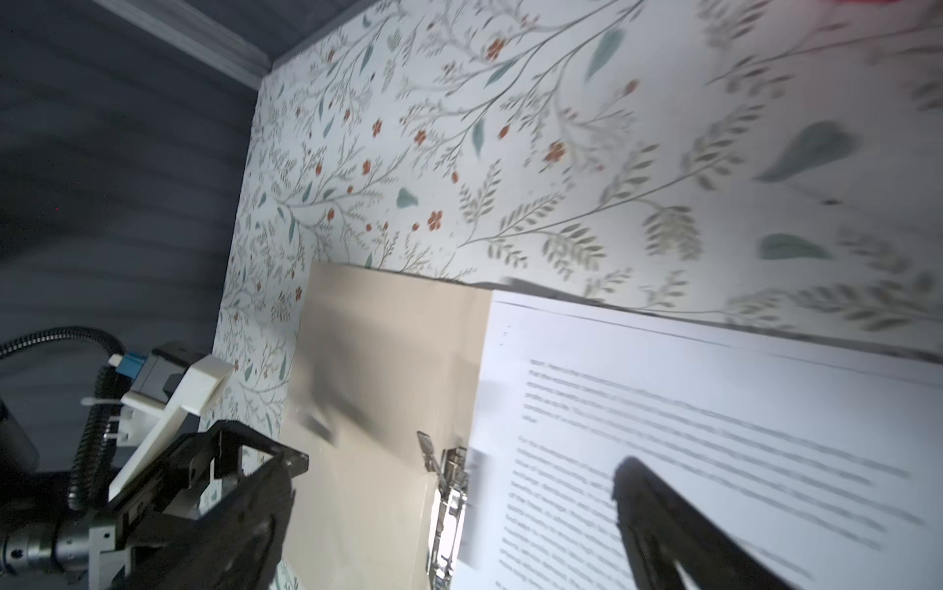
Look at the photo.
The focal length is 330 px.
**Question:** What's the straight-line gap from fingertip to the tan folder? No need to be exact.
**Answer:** 211 millimetres

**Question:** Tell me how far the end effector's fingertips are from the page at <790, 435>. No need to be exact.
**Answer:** 144 millimetres

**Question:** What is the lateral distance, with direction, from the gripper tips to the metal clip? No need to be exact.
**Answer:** left: 4 millimetres

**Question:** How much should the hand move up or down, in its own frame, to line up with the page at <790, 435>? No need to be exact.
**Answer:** down: 23 millimetres

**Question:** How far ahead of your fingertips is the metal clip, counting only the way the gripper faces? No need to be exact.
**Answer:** 77 millimetres

